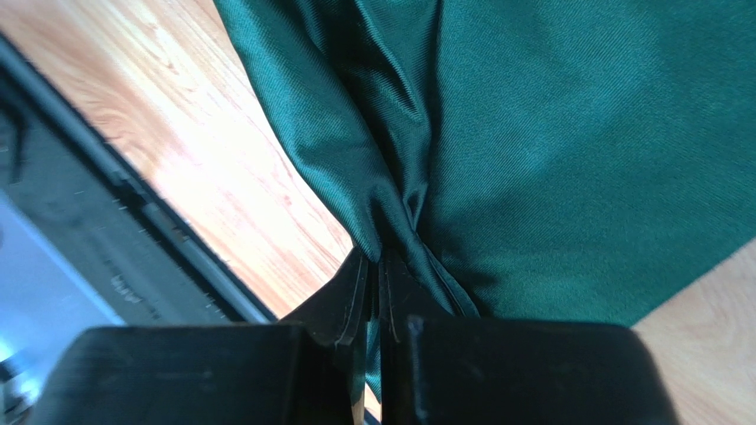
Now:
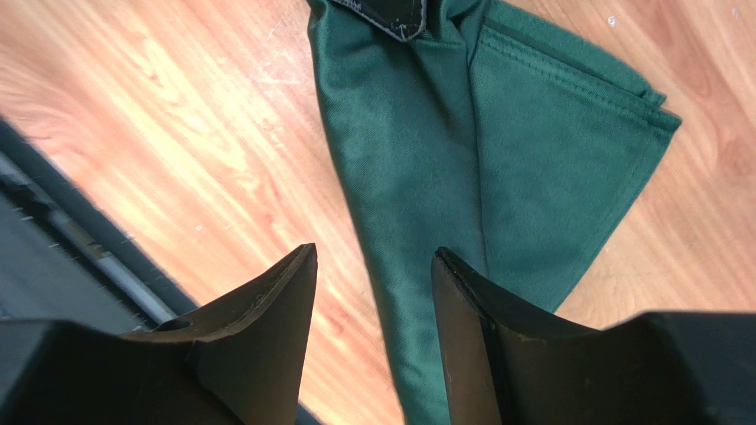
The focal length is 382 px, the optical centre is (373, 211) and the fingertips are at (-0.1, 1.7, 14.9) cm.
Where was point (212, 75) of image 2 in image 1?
[211, 53]
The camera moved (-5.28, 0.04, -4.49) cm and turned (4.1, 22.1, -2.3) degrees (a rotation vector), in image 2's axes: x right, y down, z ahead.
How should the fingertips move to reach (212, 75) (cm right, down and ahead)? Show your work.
In image 1: (211, 53)
Lens distortion: small
Without the rotation = (211, 53) rotated by (-4.1, -22.1, 2.3) degrees = (9, 33)
Disparity in x = 9 − 212 = -203 px
Pixels from centre = 9 − 373 = -364 px
Depth = (focal length × move right − pixels from centre × move ahead) / disparity = (382 × (-5.28) − (-364) × (-4.49)) / (-203) = (-2016.96 − 1634.36) / (-203) = -3651.32 / (-203) = 18.0 cm
Right of the camera = (x − centre x) × depth / focal length = (212 − 373) × 18.0 / 382 = -7.6 cm
Down from the camera = (y − centre y) × depth / focal length = (75 − 211) × 18.0 / 382 = -6.4 cm
Offset = (right, down, depth) − fingertips = (-7.6, -6.4, 18.0) − (-0.1, 1.7, 14.9) = (-7.5, -8.1, 3.1) cm
If I closed now, would that point be between the fingertips? no
